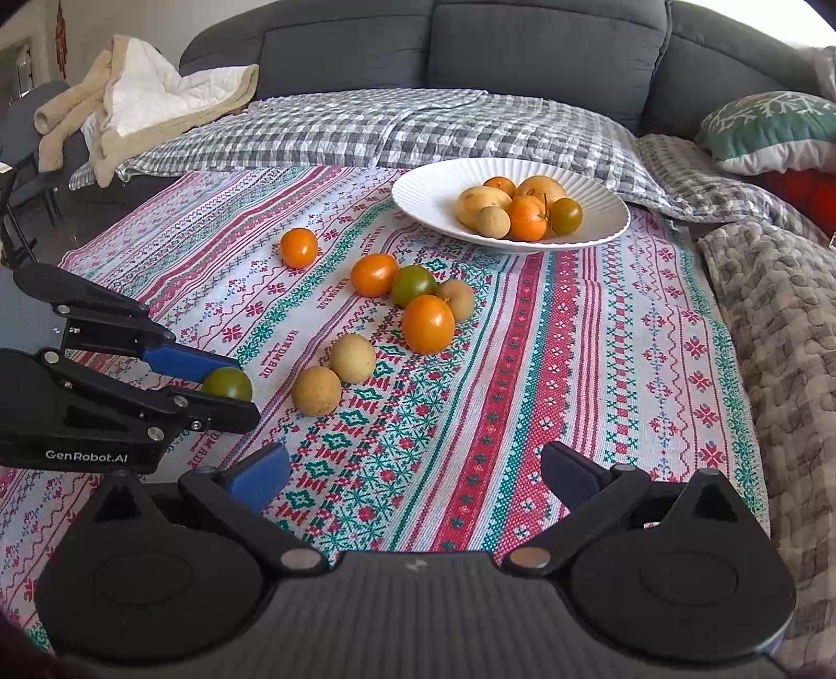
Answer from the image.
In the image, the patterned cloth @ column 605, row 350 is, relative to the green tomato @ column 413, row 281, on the right.
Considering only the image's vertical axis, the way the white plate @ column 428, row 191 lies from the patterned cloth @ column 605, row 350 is up.
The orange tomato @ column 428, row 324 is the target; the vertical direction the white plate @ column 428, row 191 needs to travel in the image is down.
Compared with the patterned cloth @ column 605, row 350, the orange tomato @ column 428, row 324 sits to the left in the photo.
